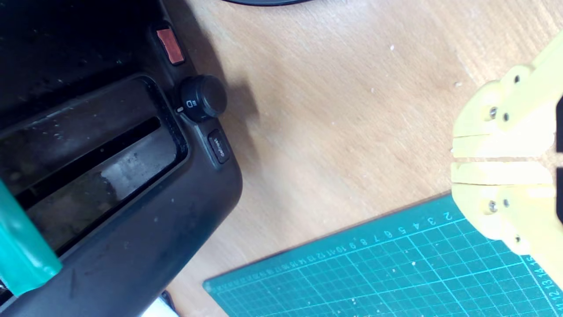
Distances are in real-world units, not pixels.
If I drew a straight line from pixel <374, 129> to pixel <159, 42>, how long would it be? Reply in plain English.
Answer: Best guess: 21.8 centimetres.
What's the depth of pixel <159, 42> in this frame? Reply in plain English.
Answer: Close to 29.5 centimetres.
If you stretched a string from pixel <82, 117> straight to pixel <203, 270>, how long would it be? Reply in plain English.
Answer: About 36.9 centimetres, straight-line.
What's the depth of pixel <180, 215> in this frame? Reply in plain English.
Answer: About 28.4 centimetres from the camera.
Depth of pixel <82, 117> from the viewer? Reply in plain English.
Answer: The camera is 23.1 centimetres from pixel <82, 117>.
